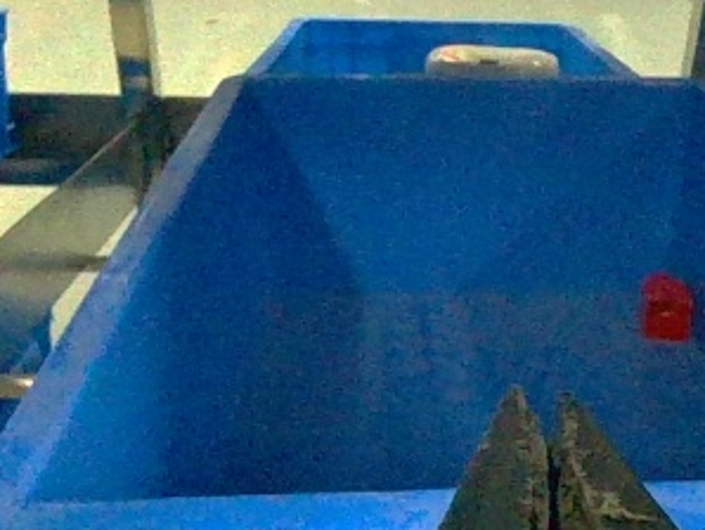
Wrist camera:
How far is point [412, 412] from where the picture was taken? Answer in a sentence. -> In this image, the depth of point [412, 412] is roughly 59.1 centimeters.
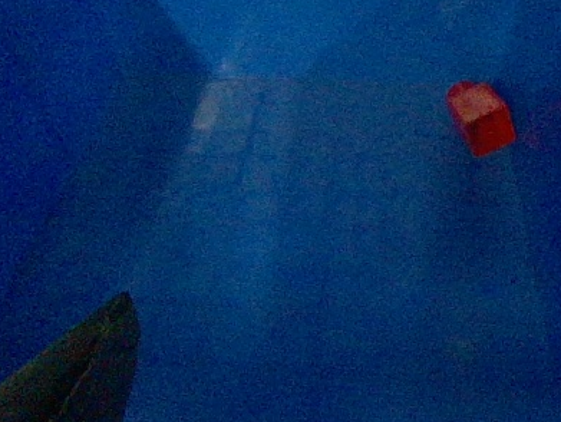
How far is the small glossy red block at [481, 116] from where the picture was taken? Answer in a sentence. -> In this image, the depth of the small glossy red block at [481, 116] is roughly 38.6 centimeters.
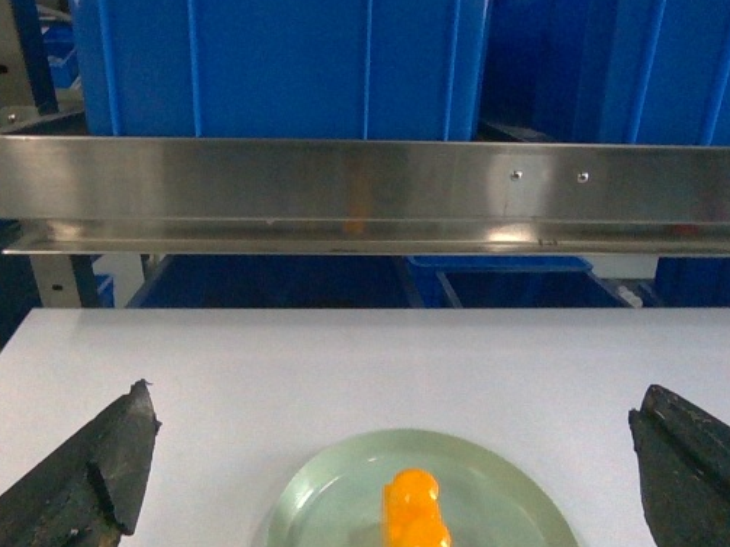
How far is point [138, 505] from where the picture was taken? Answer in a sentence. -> In this image, the depth of point [138, 505] is roughly 9.3 centimeters.
